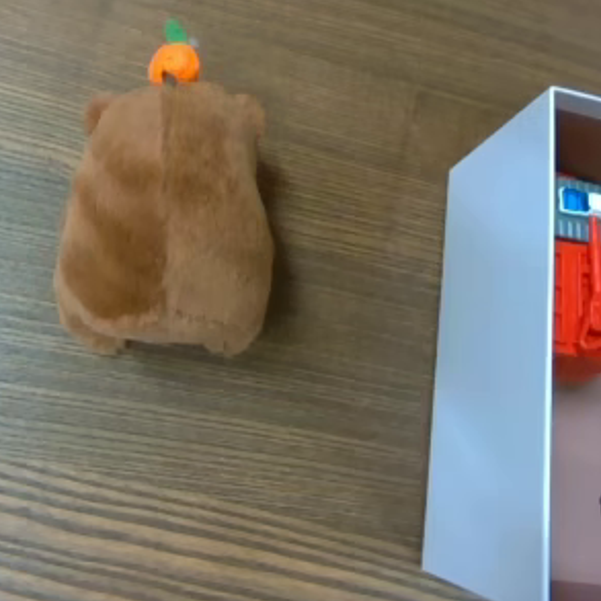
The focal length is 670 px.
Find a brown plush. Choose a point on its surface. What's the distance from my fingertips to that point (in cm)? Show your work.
Where the fingertips would meet: pixel (283, 471), depth ≈ 9.5 cm
Brown plush: pixel (163, 257), depth ≈ 21.7 cm
Ahead = object depth − fingertip depth = 21.7 − 9.5 = 12.2 cm
Right of the fingertips ≈ -4.1 cm
Down from the fingertips ≈ -2.7 cm
Distance = √(ahead² + right² + down²) = √(12.2² + (-4.1)² + (-2.7)²) = 13.2 cm
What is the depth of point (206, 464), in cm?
27.9
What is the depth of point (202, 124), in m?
0.235
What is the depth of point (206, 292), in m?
0.223
